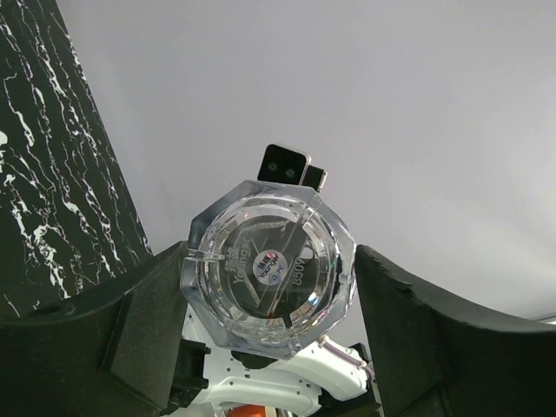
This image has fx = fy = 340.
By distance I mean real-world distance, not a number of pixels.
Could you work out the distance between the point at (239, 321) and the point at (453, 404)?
81 mm.
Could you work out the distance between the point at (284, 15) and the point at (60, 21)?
440 mm.
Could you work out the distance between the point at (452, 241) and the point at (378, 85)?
359 mm.
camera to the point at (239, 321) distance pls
132 mm.
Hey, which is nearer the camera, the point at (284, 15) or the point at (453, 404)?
The point at (453, 404).
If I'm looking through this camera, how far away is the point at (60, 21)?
656 mm.
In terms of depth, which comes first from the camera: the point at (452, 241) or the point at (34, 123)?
The point at (34, 123).
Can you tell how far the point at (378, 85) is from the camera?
676 mm.
